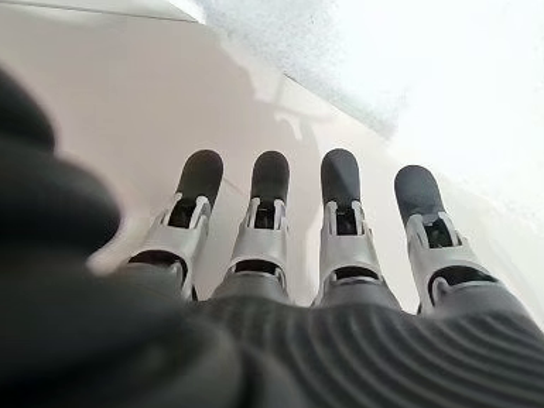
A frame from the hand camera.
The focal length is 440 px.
Prompt: What's farther from the viewpoint: the surface at [430, 206] or the surface at [414, 60]?
Response: surface at [414, 60]

Prompt: What's the depth of the surface at [249, 78] in this frame, in centimetres? Leave out the unit.
Response: 36.9

Prompt: Please give distance of the surface at [249, 78] from the surface at [430, 206]. Answer in centimetres. Leave out the unit.
Response: 28.1

